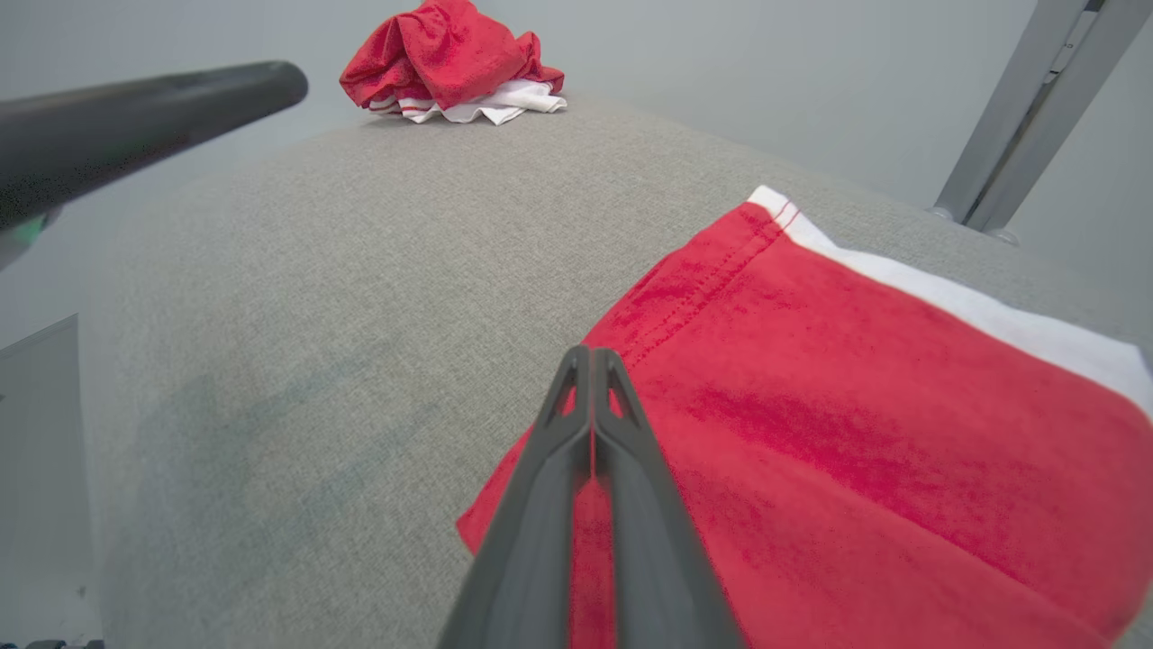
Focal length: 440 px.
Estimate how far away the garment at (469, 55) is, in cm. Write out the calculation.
Real span ≈ 16.9 cm
Edge pixels: (355, 55), (540, 55)
Apparent span = 540 − 355 = 185 px
Distance = focal length × real span ÷ apparent span = 440 × 16.9 ÷ 185 = 40.2 cm
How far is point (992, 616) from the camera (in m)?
0.09
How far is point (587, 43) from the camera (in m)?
0.78
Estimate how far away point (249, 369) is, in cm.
22.7
